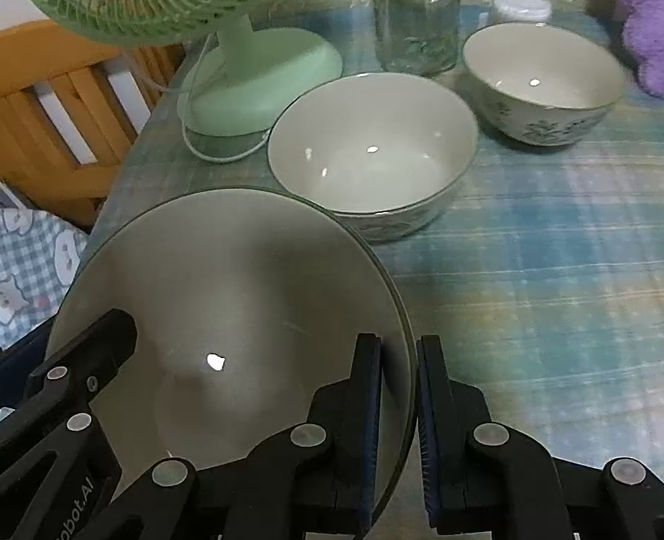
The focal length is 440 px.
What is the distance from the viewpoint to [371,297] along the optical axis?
0.127m

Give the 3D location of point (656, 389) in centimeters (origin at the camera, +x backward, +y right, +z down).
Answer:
(-19.9, 18.3, 7.4)

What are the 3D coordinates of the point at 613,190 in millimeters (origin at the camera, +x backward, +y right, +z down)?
(-276, 207, -57)

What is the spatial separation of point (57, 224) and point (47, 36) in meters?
0.340

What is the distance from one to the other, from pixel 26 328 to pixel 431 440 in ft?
2.278

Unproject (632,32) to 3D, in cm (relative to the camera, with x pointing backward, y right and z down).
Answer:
(-31.1, 28.7, -23.0)

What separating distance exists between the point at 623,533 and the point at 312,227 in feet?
0.379

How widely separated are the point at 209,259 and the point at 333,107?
170mm

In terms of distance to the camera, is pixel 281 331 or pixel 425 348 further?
pixel 281 331

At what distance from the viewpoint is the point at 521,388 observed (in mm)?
221

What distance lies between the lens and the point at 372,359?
0.105m

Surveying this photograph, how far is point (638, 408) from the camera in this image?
19.7cm

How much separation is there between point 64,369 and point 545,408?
0.221 m

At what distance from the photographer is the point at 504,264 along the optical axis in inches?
10.34

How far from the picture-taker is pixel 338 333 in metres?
0.145

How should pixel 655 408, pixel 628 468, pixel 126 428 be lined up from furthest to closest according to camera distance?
1. pixel 655 408
2. pixel 126 428
3. pixel 628 468

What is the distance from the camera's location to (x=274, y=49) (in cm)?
40.7

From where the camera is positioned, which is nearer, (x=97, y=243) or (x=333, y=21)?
(x=97, y=243)

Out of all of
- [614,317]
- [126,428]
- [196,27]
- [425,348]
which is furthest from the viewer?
[196,27]

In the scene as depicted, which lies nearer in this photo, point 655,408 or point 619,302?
point 655,408

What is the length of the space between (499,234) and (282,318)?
176mm

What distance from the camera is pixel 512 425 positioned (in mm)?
211

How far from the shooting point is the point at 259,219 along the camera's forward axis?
14.5cm
